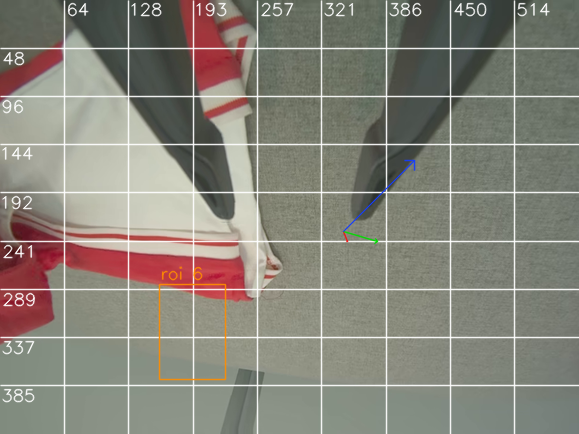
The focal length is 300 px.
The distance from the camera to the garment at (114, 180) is 18.2cm.
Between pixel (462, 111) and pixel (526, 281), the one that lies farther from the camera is pixel (526, 281).
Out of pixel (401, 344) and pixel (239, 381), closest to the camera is pixel (401, 344).
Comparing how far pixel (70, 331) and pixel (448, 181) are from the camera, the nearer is pixel (448, 181).
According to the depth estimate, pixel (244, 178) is 16.5cm from the camera.
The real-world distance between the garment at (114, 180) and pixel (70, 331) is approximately 32.4cm.
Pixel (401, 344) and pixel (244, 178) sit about 19.8cm from each other.
